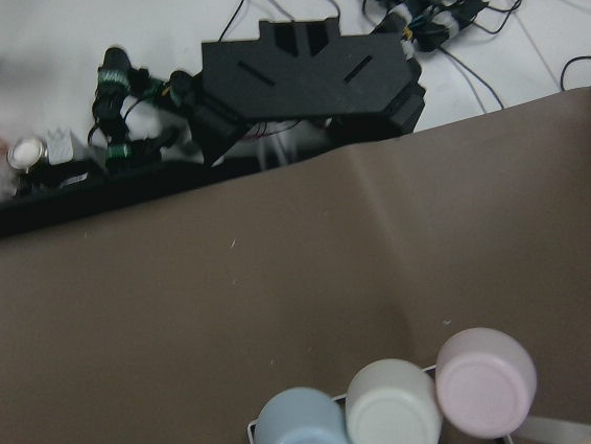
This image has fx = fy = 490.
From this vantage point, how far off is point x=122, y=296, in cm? About 46.9 cm.
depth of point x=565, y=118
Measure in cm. About 56.2 cm.
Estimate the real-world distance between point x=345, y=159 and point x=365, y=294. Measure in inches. About 6.0 in.
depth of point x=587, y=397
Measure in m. About 0.477 m.
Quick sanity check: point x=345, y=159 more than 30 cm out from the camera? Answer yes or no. Yes.
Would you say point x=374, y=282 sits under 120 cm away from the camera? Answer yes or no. Yes.
